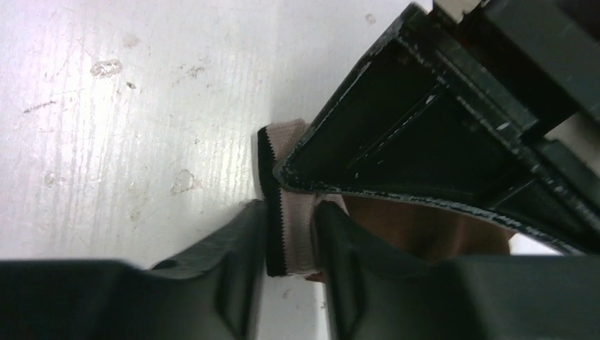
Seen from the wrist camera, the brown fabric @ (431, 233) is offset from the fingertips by 0.079 m to the right.
